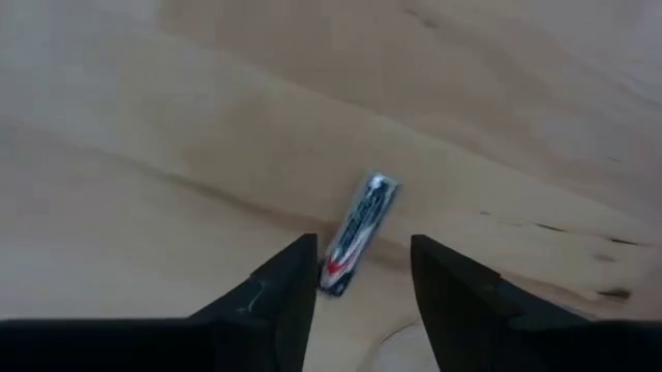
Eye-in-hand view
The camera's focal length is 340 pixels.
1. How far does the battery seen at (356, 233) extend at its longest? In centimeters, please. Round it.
5 cm
